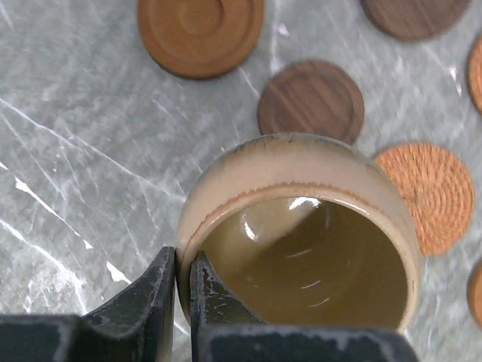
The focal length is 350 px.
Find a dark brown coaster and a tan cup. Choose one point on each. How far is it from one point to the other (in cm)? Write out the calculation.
Dark brown coaster: at (314, 99), depth ≈ 29.8 cm
Tan cup: at (302, 225), depth ≈ 19.0 cm
Difference in the image plane ≈ 11.2 cm
Depth difference = 29.8 - 19.0 = 10.8 cm
Distance = √(difference in the image plane² + depth difference²) = √(11.2² + 10.8²) = 15.6 cm
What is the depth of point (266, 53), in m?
0.30
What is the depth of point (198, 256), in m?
0.13
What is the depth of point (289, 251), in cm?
19.2
